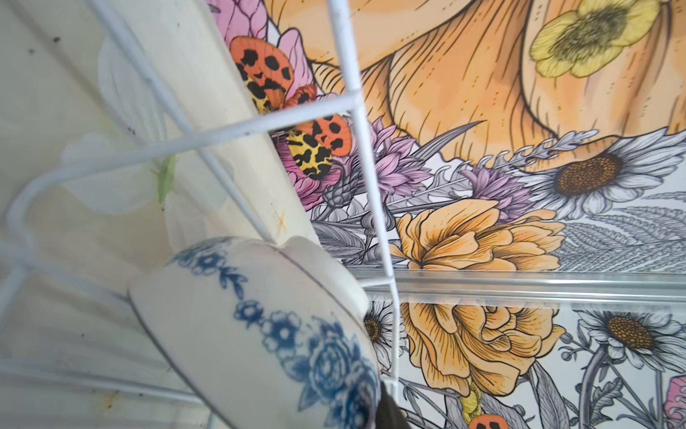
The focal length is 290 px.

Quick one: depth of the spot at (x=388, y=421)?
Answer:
Somewhere near 2.9 inches.
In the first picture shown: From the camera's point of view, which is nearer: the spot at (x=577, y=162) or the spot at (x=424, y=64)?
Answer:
I'd say the spot at (x=424, y=64).
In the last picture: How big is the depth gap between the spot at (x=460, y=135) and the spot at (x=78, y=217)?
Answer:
Something like 7.1 inches.
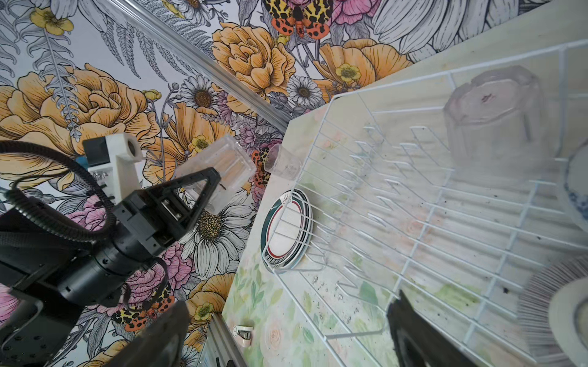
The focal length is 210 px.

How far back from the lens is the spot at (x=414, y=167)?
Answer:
Close to 13.4 inches.
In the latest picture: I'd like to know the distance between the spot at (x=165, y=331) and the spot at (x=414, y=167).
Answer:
Around 14.8 inches, point to point.
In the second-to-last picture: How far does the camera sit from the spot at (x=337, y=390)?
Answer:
Around 2.9 inches.
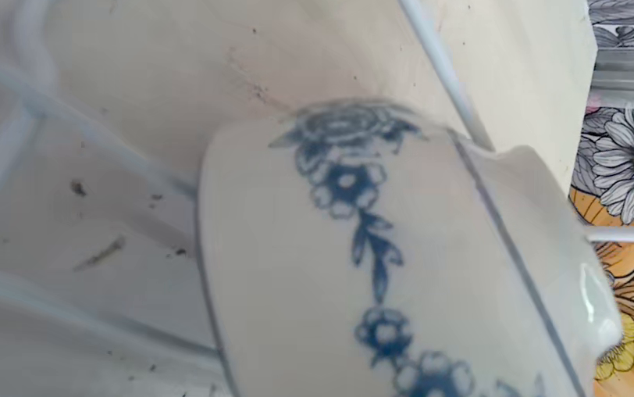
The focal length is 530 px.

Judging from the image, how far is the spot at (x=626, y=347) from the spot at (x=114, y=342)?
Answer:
Just about 16.8 inches.
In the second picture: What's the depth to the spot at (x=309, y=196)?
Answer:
It's 21.3 inches away.
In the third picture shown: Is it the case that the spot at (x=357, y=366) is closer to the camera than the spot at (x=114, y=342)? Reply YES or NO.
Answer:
YES.
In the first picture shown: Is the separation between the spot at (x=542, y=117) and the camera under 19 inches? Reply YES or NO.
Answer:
YES.
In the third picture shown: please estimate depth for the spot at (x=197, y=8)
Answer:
About 5.4 inches from the camera.
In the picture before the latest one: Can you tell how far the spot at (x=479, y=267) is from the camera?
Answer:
It's about 9.2 inches away.
